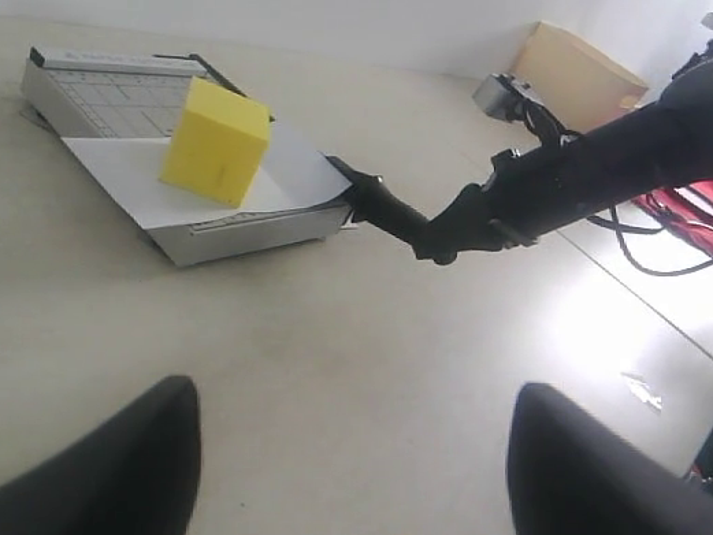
<question>need to line the fingers up with the bright yellow matte cube, which way, left or right? Reply in plain English.</question>
<answer>Left, as far as I can tell.</answer>
<question>How far must the jaws travel forward to reach the level of the bright yellow matte cube? (Unit: millimeters) Reply in plain English.</question>
<answer>360mm ahead.</answer>
